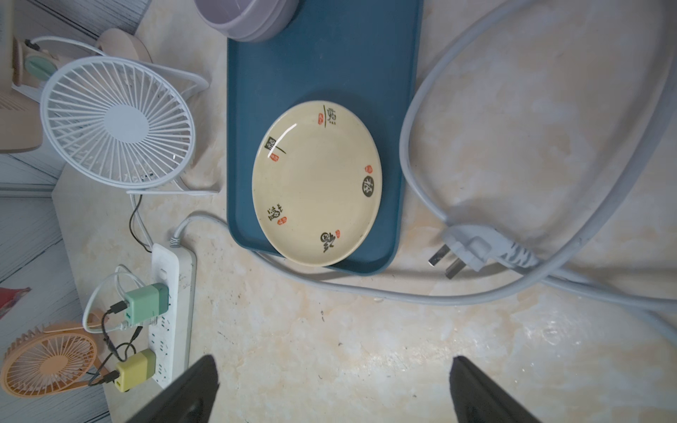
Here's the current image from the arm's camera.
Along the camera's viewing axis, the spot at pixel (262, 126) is 275mm out.
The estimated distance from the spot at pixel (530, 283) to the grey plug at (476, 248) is 37mm.
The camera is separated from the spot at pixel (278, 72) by 259mm.
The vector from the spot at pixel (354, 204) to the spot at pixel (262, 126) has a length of 144mm.
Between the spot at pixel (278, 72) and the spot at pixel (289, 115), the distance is 61mm.
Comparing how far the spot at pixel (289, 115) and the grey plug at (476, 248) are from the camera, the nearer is the grey plug at (476, 248).
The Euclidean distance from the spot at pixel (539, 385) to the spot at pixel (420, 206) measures 149mm.
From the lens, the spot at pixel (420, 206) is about 203mm away.
